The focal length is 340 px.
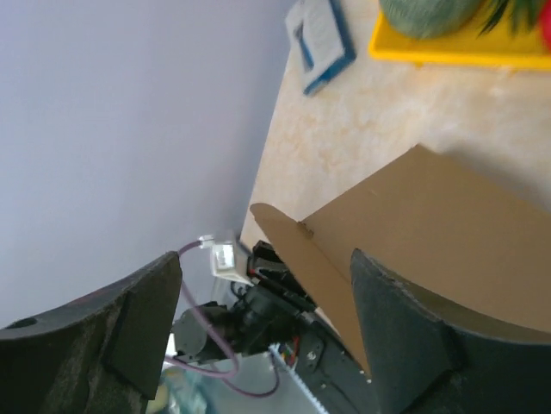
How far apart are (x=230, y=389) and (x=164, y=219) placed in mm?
443

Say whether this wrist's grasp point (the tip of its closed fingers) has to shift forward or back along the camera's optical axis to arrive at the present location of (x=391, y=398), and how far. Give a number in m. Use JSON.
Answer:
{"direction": "back", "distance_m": 0.051}

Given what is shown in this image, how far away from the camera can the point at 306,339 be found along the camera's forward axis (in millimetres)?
621

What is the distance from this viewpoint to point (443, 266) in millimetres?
312

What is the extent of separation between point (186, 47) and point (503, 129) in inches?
22.41

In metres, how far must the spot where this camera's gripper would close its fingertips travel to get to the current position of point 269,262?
0.283

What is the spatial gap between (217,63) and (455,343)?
0.746m

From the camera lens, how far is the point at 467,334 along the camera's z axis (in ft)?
0.201

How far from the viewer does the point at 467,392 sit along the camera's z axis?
63mm

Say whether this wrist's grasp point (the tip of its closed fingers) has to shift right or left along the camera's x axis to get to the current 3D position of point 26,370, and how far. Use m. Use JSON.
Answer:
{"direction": "left", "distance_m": 0.035}

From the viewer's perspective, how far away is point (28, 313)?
69.5 cm

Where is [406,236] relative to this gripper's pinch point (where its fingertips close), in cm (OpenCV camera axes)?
(13.6, 0.7, 19.1)

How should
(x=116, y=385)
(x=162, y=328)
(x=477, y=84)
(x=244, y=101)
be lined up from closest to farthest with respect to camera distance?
(x=116, y=385)
(x=162, y=328)
(x=477, y=84)
(x=244, y=101)

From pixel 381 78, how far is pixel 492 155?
0.217 metres

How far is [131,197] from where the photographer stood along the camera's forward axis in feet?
2.366

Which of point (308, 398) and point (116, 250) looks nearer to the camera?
point (308, 398)

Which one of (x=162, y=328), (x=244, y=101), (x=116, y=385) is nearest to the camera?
(x=116, y=385)

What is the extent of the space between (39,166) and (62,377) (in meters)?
0.678

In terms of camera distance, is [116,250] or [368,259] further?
[116,250]

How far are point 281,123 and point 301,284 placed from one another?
512 mm

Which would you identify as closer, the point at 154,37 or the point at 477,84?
the point at 477,84

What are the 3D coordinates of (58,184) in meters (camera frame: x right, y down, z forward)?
(-0.411, -0.049, 0.634)

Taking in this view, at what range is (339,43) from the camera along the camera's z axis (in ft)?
1.876

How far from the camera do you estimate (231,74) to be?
737 mm

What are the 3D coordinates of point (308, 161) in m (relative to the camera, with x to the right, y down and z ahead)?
(0.065, -0.094, 0.663)

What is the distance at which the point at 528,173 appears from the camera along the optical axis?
1.230 feet

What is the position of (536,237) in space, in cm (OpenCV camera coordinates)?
(24.4, 2.6, 31.1)
